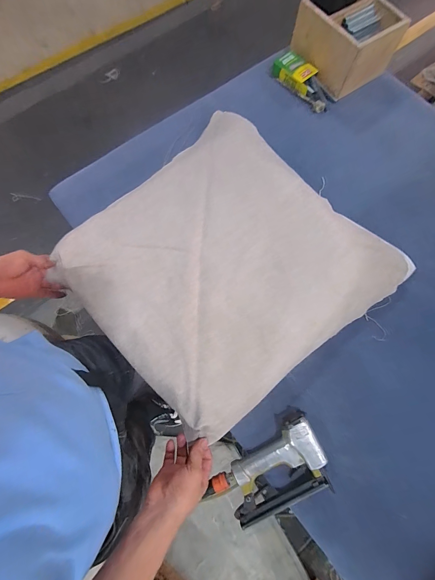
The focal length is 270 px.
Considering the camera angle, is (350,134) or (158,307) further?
(350,134)

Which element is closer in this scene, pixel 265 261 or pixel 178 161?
pixel 265 261

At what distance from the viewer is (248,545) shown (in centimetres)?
111.3

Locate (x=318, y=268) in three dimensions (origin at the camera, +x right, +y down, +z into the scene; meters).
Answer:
(0.199, -0.043, 0.537)

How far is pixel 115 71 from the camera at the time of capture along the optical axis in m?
1.790

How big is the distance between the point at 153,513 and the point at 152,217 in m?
0.517

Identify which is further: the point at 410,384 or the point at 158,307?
the point at 410,384

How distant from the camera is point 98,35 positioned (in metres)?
1.984

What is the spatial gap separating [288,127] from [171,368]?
691 millimetres

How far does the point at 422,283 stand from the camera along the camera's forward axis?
63.2cm

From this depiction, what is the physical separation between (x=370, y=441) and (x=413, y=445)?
81 millimetres

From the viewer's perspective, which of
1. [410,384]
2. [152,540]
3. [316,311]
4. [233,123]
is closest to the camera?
[152,540]

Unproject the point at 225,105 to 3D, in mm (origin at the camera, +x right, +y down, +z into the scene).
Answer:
(22, -502, 748)

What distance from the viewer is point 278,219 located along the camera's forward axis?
58.0 cm

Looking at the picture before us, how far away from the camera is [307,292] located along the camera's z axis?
1.716 ft

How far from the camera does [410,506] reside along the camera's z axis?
0.504m

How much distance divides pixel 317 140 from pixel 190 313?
58.8 cm

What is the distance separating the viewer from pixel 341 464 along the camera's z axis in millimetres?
525

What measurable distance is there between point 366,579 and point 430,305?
534 mm

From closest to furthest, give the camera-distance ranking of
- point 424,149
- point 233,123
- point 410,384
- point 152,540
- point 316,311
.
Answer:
point 152,540, point 316,311, point 410,384, point 233,123, point 424,149

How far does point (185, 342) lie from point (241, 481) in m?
0.270

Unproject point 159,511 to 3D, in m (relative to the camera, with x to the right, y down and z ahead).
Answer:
(-0.087, 0.328, 0.407)

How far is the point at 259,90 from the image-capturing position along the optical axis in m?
0.775
